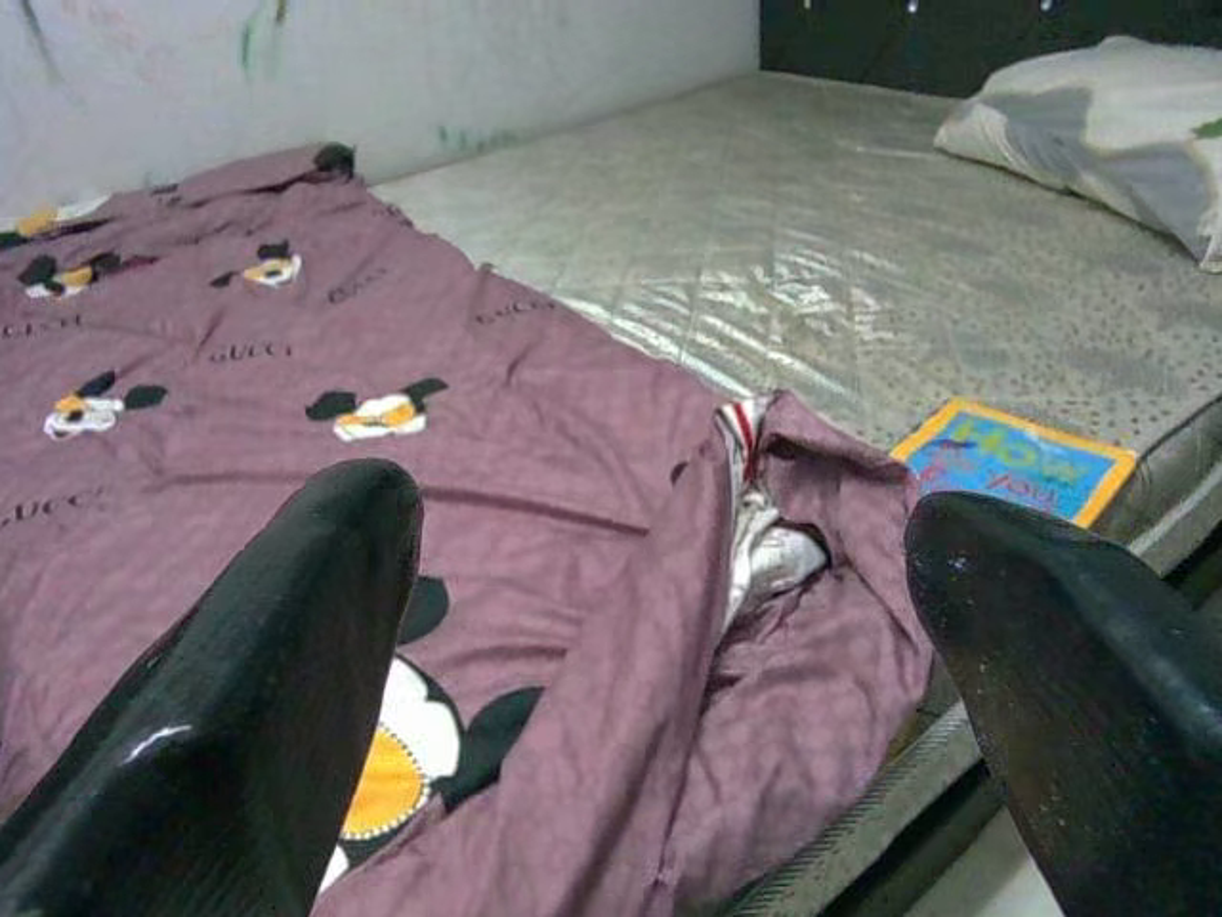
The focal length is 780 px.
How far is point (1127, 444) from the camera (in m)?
0.675
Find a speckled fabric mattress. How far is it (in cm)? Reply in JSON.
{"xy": [770, 230], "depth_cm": 113.2}
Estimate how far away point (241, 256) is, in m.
1.141
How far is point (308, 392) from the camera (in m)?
0.837
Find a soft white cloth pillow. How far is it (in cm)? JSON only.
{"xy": [1114, 123], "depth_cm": 102.5}
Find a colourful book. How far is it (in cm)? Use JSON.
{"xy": [974, 447], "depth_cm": 67.4}
